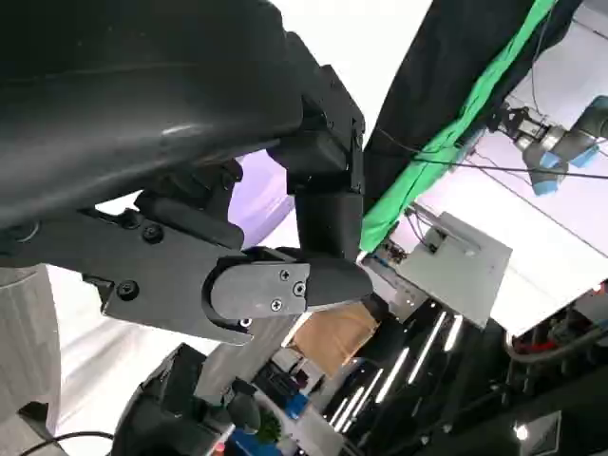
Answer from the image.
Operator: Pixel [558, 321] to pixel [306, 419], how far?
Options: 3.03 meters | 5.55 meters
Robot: 3.03 meters
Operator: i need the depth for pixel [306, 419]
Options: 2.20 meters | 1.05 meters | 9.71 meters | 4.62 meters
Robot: 4.62 meters
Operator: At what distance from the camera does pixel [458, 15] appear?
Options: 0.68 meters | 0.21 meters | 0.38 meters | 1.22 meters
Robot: 0.68 meters
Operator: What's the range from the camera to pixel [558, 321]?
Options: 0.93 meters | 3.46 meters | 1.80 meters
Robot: 3.46 meters
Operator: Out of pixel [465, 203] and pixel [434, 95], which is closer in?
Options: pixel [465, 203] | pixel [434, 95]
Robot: pixel [434, 95]
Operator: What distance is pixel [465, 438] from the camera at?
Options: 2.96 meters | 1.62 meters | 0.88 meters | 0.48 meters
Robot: 2.96 meters
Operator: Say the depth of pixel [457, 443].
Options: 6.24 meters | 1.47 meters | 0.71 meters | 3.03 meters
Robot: 3.03 meters
